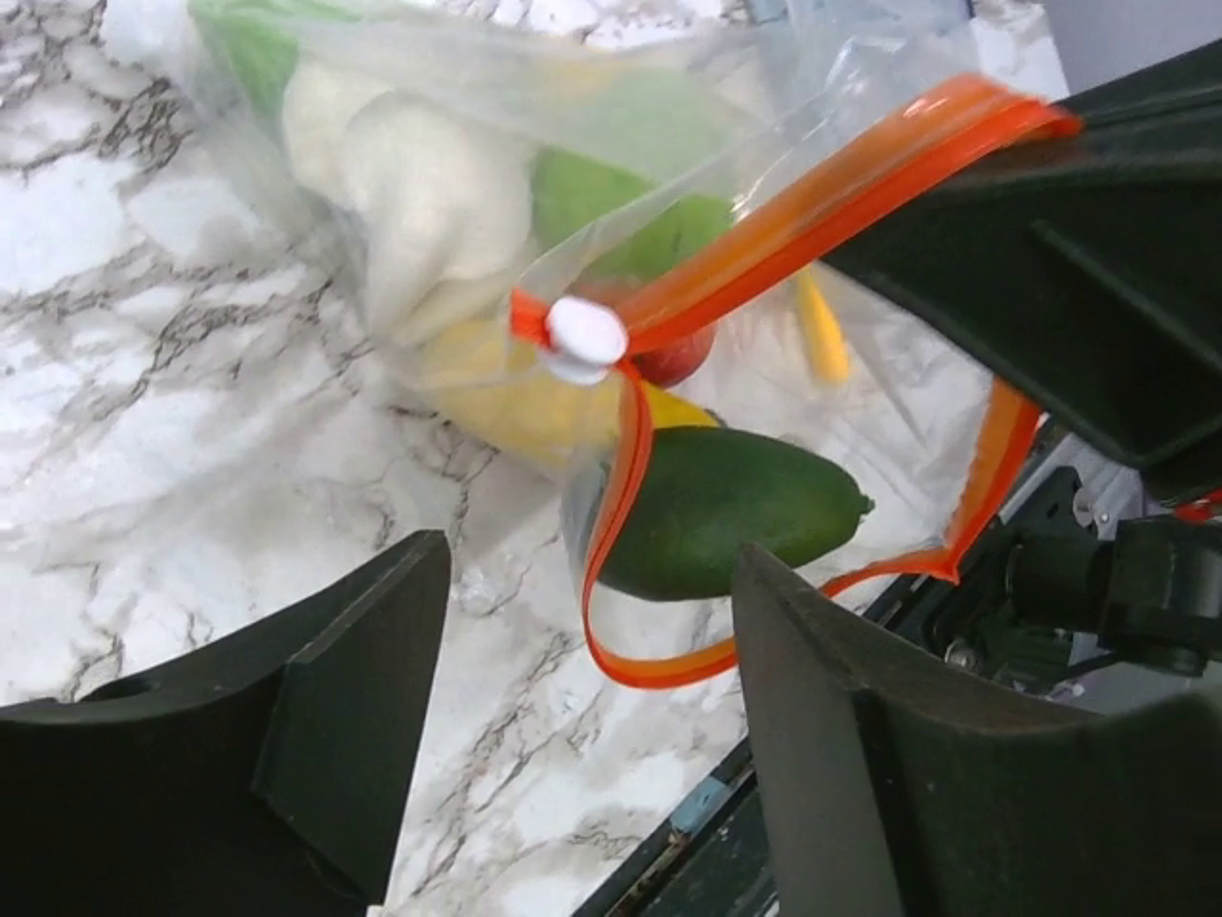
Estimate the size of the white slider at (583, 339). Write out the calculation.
Real span ≈ 1.5 cm
Edge pixels: (570, 380), (596, 304)
Span in pixels = sqrt((596 - 570)^2 + (380 - 304)^2) = 80 px
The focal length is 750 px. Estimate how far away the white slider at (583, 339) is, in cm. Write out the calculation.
Distance from the camera = focal length * real span / span in pixels = 750 * 1.5 / 80 = 14.1 cm
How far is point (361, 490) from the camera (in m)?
0.304
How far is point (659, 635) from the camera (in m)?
0.378
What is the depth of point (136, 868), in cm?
6.0
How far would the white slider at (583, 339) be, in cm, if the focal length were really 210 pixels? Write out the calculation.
Distance from the camera = focal length * real span / span in pixels = 210 * 1.5 / 80 = 3.9 cm
